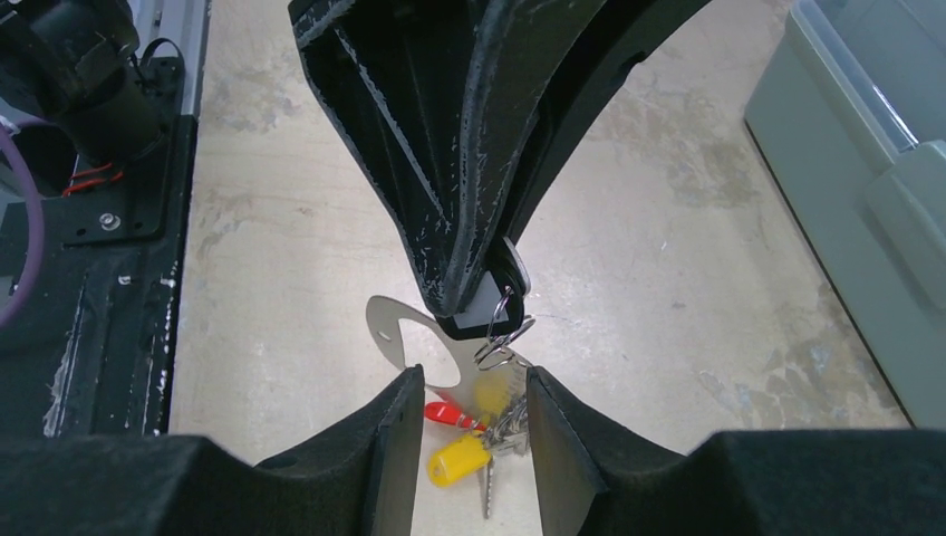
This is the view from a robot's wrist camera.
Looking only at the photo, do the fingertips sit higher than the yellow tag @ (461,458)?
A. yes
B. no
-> A
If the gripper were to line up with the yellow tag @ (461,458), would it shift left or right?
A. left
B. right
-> A
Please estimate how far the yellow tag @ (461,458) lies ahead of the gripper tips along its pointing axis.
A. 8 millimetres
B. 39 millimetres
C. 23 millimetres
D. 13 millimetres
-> B
